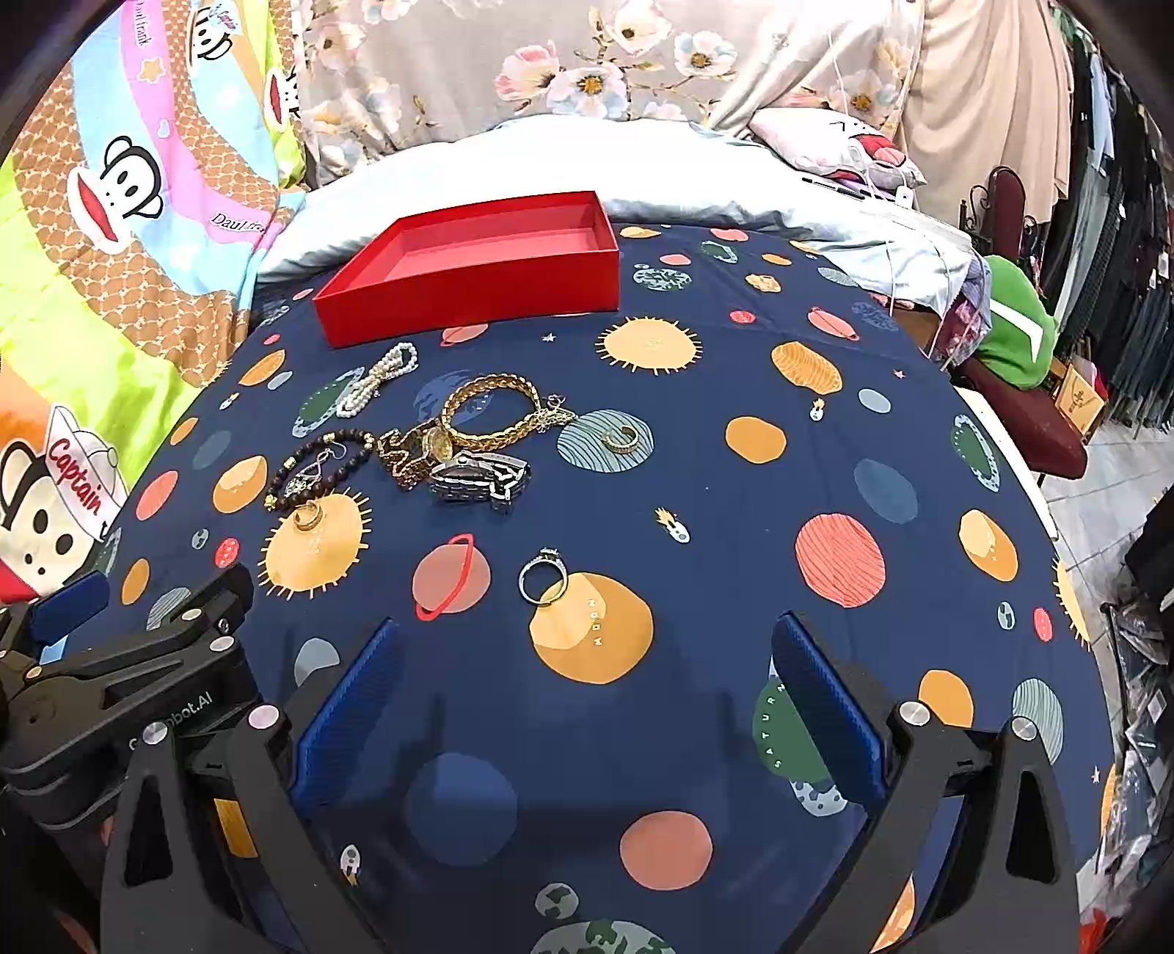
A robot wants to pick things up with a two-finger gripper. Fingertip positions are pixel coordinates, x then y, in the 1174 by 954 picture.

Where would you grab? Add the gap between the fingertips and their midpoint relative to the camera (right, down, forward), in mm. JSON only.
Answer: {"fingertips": [[468, 519], [492, 441]], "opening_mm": 51, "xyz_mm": [-52, -8, 217]}

